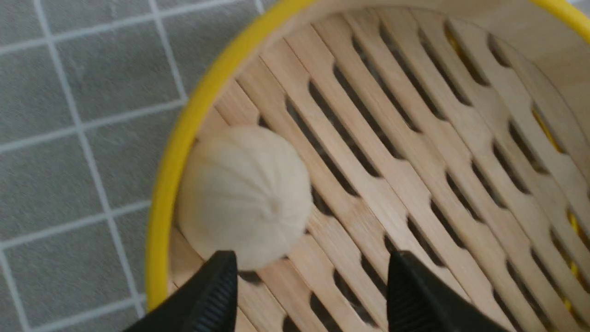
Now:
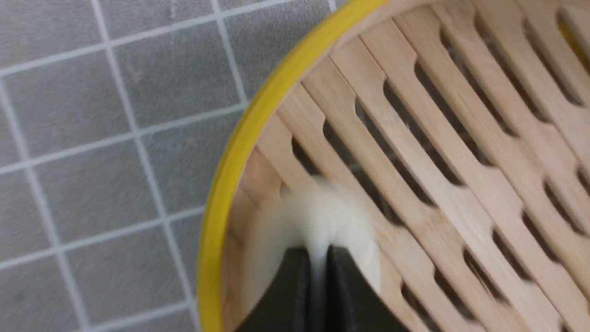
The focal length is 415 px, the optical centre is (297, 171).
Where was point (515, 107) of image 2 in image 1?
[419, 109]
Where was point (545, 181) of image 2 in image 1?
[447, 173]
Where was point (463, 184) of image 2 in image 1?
[380, 176]
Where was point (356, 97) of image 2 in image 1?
[286, 94]
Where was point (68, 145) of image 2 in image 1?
[10, 139]
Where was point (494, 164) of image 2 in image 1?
[404, 157]
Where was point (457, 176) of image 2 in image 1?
[374, 168]
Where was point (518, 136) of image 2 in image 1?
[421, 132]
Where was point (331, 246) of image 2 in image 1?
moved
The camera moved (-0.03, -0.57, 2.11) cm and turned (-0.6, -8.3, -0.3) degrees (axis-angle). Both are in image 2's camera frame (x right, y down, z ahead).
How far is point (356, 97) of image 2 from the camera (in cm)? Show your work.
In image 1: (286, 94)
Lens distortion: small
Without the rotation = (286, 94) rotated by (0.6, 8.3, 0.3) degrees = (347, 89)
Parallax in x = 347 - 356 = -9 px, too small to triangulate
Depth ~ 16.1 cm
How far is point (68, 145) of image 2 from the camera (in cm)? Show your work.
In image 1: (10, 139)
Lens distortion: small
Without the rotation = (10, 139) rotated by (0.6, 8.3, 0.3) degrees = (91, 136)
Parallax in x = 91 - 68 = 23 px
Pixels from centre = 91 - 297 = -206 px
Depth = (focal length * move right - pixels from centre * move ahead) / parallax = (415 * (-0.03) - (-206) * 2.11) / 23 = (-12.45 - (-434.66)) / 23 = 422.21 / 23 = 18.4 cm
